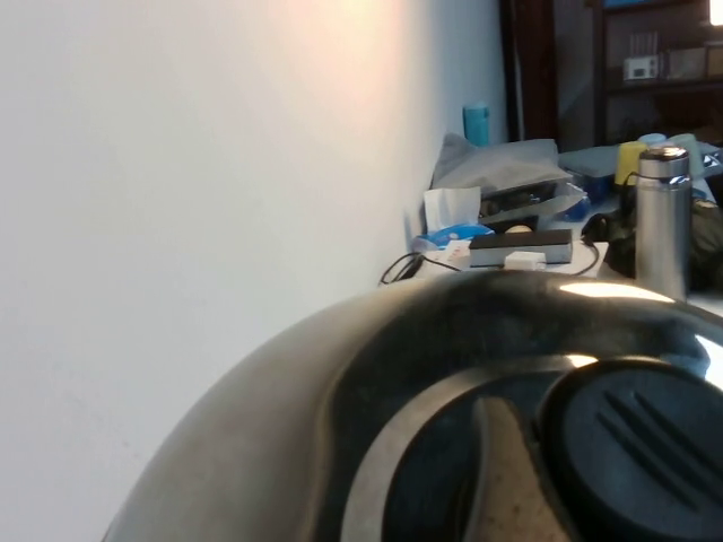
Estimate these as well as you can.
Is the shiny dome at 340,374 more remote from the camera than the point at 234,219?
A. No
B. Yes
A
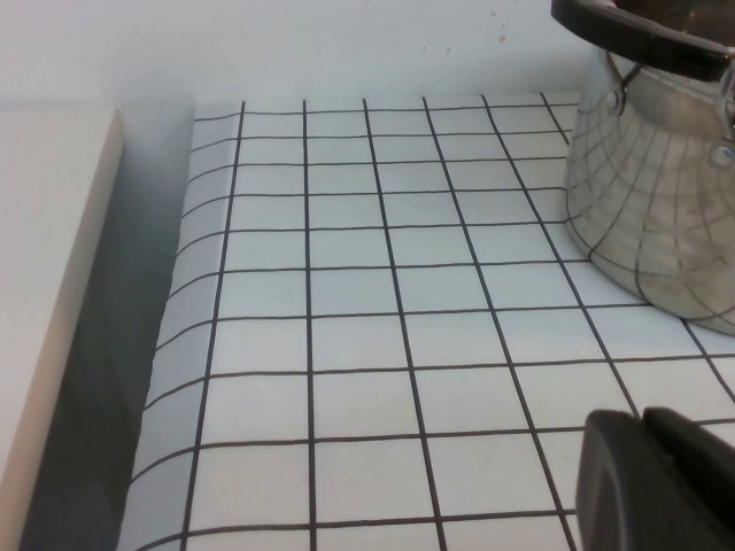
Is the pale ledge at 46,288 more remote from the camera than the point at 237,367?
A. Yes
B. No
A
